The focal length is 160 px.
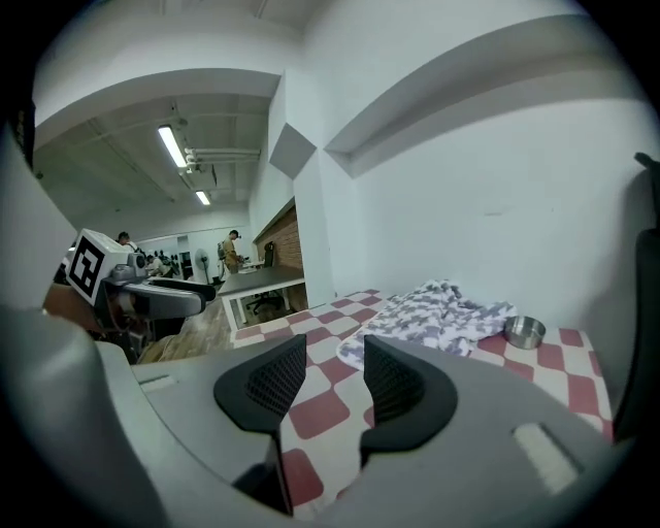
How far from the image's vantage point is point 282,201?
1.53 metres

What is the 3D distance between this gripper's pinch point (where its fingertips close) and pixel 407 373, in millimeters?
63

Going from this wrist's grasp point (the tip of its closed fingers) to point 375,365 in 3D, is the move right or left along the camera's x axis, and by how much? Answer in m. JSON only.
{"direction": "right", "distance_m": 0.037}

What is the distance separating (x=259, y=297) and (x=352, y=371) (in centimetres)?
321.8

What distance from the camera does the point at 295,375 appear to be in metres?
0.08

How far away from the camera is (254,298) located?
316.4 centimetres

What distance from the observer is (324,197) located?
2.299 feet

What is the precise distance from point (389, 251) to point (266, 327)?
1.843 feet

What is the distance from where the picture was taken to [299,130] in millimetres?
625

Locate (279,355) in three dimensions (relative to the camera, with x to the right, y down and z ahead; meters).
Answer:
(-0.025, 0.047, 0.068)

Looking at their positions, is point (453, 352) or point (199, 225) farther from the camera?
point (199, 225)

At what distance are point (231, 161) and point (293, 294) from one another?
9.316 ft

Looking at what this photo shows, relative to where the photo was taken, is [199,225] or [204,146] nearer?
[204,146]

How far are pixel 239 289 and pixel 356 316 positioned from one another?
3.413ft

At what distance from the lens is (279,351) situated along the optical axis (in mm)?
72

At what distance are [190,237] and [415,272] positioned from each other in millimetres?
6699

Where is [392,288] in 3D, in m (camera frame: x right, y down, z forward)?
(0.273, 0.120, 0.663)

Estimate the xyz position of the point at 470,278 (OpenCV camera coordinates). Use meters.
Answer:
(0.431, 0.054, 0.385)

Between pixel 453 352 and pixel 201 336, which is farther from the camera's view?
pixel 201 336

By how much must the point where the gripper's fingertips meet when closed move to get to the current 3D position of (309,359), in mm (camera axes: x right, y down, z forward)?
(-39, 161, 199)

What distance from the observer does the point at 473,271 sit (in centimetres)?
37.5

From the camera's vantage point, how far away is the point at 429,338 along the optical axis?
0.24 m

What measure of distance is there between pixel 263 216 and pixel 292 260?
126.4 centimetres

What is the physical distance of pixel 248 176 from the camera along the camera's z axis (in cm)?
373.3

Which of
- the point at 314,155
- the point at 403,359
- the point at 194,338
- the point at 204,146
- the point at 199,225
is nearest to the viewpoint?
the point at 403,359

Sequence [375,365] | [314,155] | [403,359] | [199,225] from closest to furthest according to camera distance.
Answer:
[403,359], [375,365], [314,155], [199,225]

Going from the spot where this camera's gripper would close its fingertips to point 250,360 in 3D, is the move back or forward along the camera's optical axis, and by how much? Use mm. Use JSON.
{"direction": "back", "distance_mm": 51}
